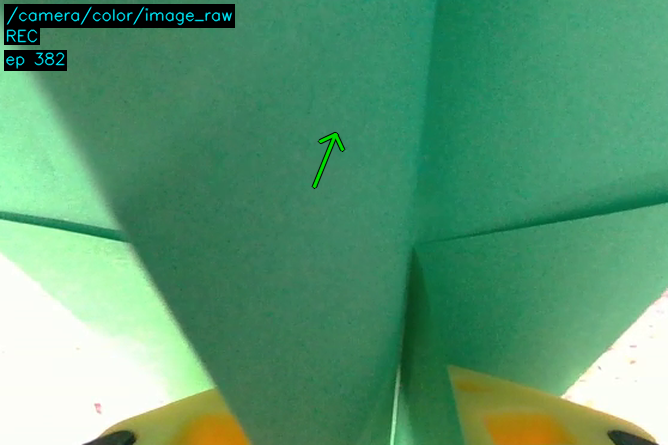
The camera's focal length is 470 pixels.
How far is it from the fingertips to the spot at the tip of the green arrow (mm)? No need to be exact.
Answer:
55 millimeters
